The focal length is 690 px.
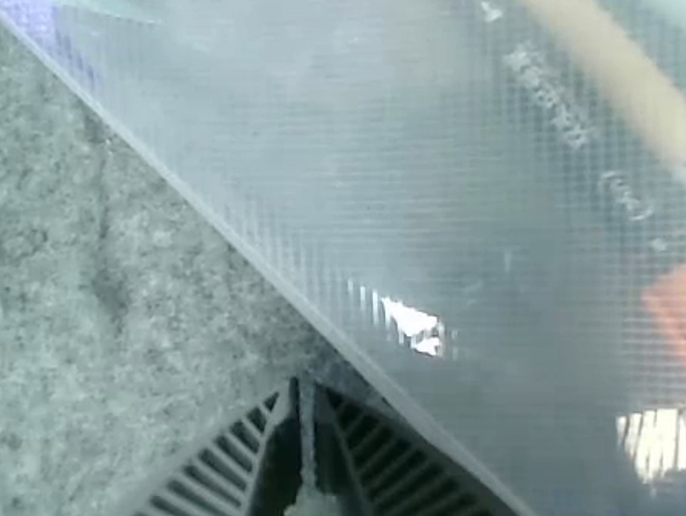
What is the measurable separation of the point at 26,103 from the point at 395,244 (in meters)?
0.086

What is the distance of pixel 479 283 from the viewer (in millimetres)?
134

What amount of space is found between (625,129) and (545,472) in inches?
2.67

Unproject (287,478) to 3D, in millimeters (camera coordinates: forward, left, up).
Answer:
(113, 9, -36)

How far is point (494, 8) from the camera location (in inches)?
5.71

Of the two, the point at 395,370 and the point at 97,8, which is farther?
the point at 97,8

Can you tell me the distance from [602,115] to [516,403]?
5.9cm

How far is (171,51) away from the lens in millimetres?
152

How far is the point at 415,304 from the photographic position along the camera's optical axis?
0.134 metres

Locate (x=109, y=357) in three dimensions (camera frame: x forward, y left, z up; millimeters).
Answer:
(140, 47, -20)

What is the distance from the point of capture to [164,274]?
0.465 feet

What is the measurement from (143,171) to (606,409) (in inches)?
4.09

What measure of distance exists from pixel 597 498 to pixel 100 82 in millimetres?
131

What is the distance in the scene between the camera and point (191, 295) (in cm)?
14.0

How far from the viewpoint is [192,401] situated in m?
0.136

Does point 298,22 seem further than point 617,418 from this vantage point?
Yes

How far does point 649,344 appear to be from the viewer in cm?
12.8

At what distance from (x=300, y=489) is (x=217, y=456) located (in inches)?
1.14

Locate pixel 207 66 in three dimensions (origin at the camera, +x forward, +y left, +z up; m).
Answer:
(0.150, 0.029, 0.040)

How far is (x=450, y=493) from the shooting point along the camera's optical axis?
9.5cm
